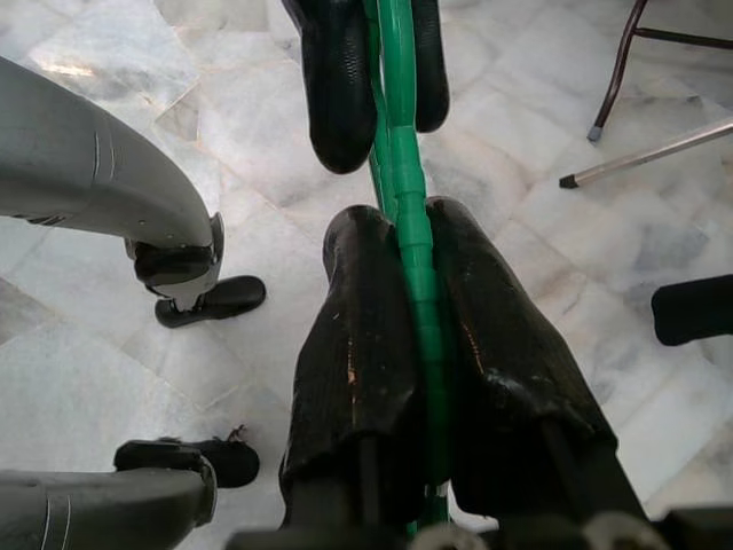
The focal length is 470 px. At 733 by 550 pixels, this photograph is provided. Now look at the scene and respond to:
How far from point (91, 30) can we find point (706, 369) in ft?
4.673

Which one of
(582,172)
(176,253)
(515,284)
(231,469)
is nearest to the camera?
(515,284)

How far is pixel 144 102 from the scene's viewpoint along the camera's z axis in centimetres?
93.8

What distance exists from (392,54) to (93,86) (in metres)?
1.067

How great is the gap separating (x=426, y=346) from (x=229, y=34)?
1.120 metres

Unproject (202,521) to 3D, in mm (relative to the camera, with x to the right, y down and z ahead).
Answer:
(-152, 239, 434)

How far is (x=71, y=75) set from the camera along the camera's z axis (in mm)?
945

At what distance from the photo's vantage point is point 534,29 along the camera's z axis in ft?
3.550

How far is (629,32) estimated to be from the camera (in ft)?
3.026

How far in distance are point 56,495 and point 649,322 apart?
0.959 metres

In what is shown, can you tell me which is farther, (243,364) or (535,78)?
(535,78)

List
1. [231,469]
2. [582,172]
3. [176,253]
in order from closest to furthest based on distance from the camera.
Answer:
[176,253] → [231,469] → [582,172]

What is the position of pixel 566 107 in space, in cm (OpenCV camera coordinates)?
(45.4, -36.1, 101.9)

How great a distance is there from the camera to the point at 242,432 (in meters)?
0.739

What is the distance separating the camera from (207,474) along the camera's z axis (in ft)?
1.504

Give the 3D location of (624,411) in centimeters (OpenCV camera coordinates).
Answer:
(47.6, 25.9, 82.8)

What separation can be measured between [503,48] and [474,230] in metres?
1.138

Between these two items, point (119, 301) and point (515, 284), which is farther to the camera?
point (119, 301)

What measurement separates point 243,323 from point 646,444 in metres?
0.747

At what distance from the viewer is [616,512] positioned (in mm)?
61

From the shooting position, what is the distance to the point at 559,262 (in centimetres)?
90.6

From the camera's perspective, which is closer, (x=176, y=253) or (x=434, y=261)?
(x=434, y=261)

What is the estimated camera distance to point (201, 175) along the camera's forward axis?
35.08 inches
